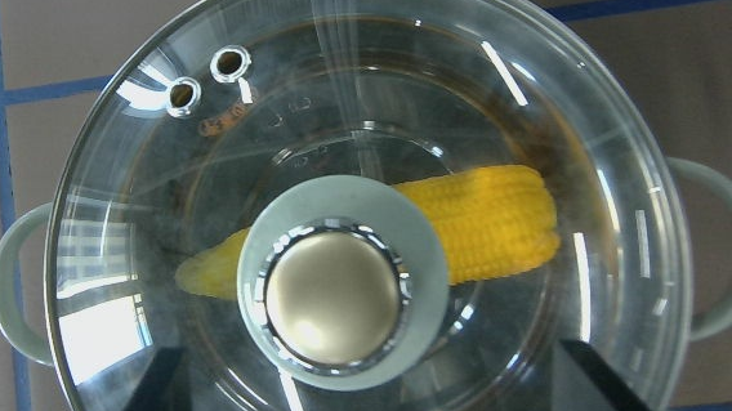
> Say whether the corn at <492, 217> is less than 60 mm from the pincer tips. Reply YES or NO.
NO.
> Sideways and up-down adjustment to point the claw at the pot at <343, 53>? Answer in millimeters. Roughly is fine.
left: 3; up: 86
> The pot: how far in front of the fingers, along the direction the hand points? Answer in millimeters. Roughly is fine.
112
